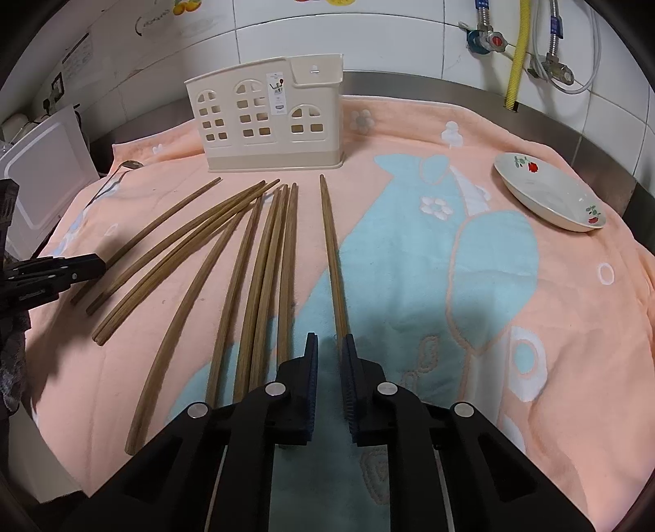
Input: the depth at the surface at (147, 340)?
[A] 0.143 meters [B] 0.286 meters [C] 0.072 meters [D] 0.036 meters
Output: A
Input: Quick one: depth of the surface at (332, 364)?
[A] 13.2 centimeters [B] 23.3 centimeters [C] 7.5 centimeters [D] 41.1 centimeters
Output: A
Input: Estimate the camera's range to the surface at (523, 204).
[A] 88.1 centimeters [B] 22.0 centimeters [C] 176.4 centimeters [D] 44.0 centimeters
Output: B
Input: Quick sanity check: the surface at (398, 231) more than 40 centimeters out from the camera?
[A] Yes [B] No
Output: B
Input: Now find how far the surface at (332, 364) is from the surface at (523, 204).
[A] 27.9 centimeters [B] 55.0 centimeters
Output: A
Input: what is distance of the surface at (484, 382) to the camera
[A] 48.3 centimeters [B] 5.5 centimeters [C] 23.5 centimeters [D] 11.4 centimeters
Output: D
